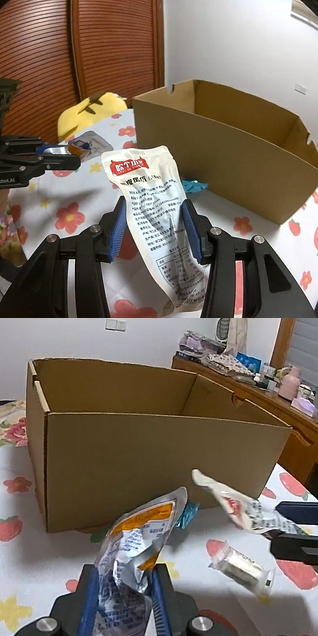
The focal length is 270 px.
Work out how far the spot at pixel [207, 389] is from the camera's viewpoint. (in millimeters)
That's 458 millimeters.

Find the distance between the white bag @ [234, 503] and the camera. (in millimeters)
It's about 172 millimeters away.

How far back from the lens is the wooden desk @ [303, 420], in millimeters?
It's roughly 1316 millimeters from the lens.

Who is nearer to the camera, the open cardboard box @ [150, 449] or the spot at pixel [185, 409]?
The open cardboard box @ [150, 449] is nearer the lens.

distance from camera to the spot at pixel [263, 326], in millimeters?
About 1817 millimeters.

